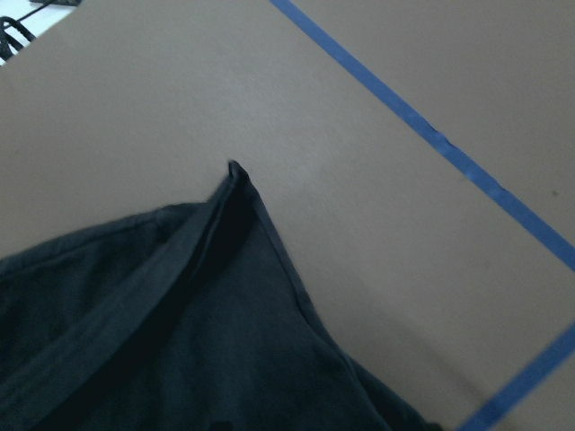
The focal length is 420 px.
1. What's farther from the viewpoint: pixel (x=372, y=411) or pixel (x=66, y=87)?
Between pixel (x=372, y=411) and pixel (x=66, y=87), the more distant from the lens is pixel (x=66, y=87).
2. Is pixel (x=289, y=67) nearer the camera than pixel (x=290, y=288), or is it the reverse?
Between pixel (x=289, y=67) and pixel (x=290, y=288), the lens is nearest to pixel (x=290, y=288).
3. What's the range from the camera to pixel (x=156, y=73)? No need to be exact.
Pixel (x=156, y=73) appears at a camera distance of 12 inches.
